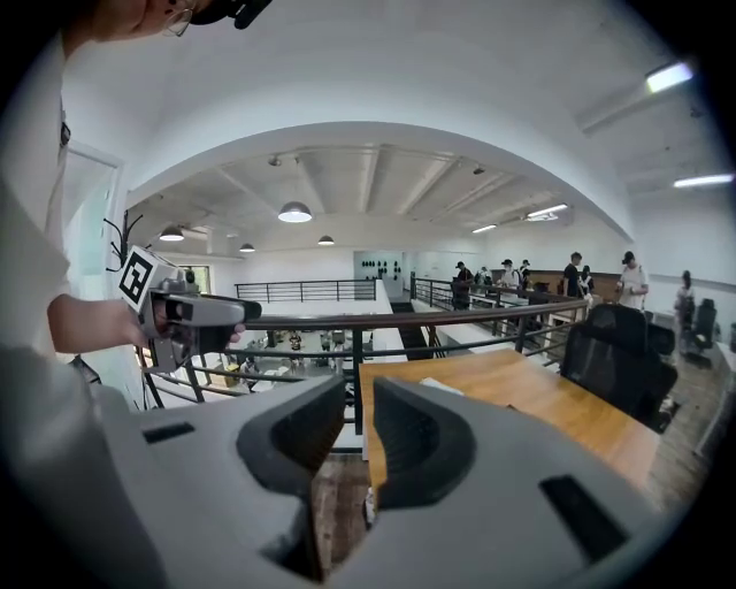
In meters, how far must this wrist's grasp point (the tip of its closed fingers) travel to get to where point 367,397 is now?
0.615

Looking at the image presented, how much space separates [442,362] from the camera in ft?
2.713

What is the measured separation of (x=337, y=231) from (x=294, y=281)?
2514 mm

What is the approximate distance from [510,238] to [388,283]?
4974 mm

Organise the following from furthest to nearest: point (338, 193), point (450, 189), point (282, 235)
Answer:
point (282, 235) > point (338, 193) > point (450, 189)

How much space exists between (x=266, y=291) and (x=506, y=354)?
287.16 inches

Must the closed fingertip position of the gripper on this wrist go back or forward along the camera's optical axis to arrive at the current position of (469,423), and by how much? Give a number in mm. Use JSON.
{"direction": "back", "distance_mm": 63}

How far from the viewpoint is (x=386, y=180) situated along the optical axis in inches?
157.91

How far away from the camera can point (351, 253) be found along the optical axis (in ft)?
21.356

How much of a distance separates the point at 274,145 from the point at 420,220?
6498 millimetres

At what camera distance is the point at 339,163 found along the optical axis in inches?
127.74

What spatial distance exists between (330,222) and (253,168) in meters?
3.594

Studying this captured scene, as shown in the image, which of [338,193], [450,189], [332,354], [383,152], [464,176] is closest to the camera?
[332,354]

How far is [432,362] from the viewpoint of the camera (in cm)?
83.3

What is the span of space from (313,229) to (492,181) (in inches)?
227.21

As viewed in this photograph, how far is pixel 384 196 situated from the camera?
16.219ft

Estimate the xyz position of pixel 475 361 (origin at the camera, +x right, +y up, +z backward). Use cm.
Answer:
(62.3, -38.2, -79.9)

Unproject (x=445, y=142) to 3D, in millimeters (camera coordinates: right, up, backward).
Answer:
(593, 1040, -910)

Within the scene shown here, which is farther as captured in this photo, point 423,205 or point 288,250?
point 288,250

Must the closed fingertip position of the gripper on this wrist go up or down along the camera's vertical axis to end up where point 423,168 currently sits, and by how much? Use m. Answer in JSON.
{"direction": "up", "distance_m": 2.873}

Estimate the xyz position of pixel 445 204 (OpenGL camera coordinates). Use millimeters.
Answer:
(2808, 2876, -5017)

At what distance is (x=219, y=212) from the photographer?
4.220m

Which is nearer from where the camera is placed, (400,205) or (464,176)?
(464,176)

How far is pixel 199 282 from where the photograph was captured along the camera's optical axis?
4.711 metres

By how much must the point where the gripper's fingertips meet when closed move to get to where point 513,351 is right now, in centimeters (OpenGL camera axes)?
(97.5, -32.7, -74.6)

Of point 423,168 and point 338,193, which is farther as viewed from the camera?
point 338,193

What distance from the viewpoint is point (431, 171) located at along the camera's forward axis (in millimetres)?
3339
